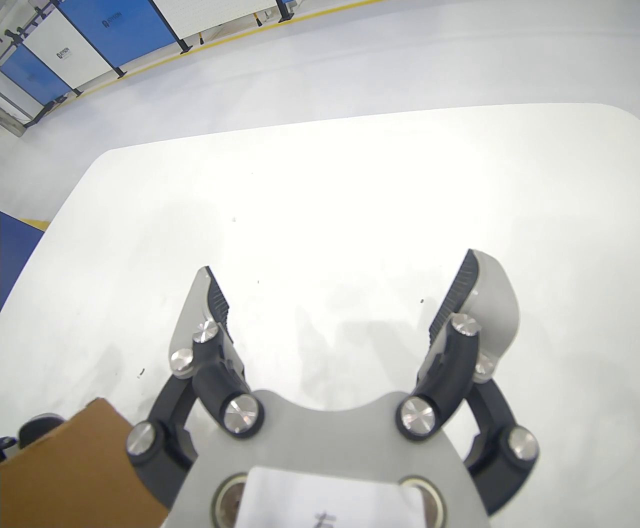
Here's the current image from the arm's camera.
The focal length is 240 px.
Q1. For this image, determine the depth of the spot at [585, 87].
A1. 1.068 m

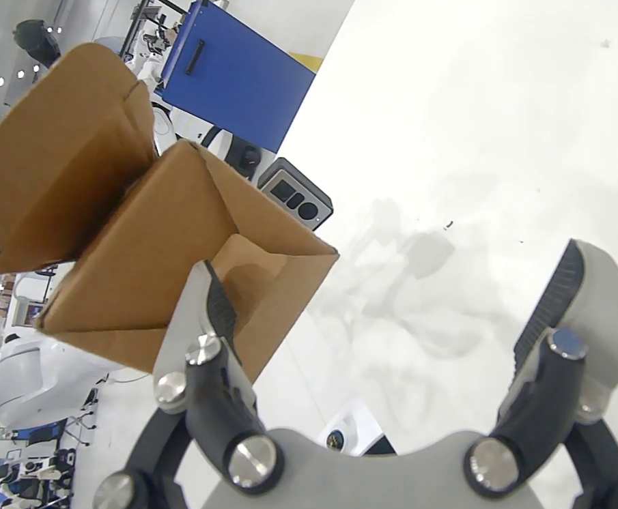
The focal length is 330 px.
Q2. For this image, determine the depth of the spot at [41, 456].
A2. 4.724 m

